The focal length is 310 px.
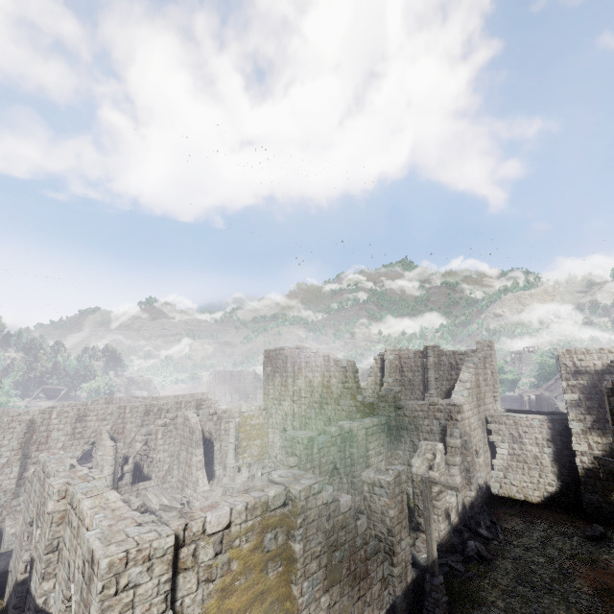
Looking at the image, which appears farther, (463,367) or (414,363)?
(414,363)

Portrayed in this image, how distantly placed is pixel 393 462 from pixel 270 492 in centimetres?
1707

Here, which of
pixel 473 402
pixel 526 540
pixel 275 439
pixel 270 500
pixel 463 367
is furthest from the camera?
pixel 275 439

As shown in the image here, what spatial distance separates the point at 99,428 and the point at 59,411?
3706 mm

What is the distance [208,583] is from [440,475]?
1297cm

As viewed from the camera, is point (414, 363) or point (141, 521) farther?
point (414, 363)

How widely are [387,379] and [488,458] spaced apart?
37.1 feet

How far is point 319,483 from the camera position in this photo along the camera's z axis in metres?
9.37

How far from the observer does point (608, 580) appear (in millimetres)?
13086

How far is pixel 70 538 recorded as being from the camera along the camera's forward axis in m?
8.13

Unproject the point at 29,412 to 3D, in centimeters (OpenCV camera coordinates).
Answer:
(-1975, 747, 2183)

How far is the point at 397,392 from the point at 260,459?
16215 mm

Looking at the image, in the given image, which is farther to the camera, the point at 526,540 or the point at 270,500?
the point at 526,540

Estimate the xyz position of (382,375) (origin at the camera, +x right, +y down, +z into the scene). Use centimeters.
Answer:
(854, 778, 3481)

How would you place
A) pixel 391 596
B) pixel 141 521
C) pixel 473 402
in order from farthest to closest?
pixel 473 402 → pixel 391 596 → pixel 141 521

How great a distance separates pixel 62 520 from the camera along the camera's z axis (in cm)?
879

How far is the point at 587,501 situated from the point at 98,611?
25441 millimetres

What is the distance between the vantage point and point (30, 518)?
12.1 m

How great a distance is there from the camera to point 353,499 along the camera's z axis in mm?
18422

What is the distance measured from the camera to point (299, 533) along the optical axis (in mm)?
8508

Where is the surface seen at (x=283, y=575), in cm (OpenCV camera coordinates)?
(-63, 722, 827)

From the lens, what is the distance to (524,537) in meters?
16.7

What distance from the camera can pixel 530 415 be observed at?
72.7 feet
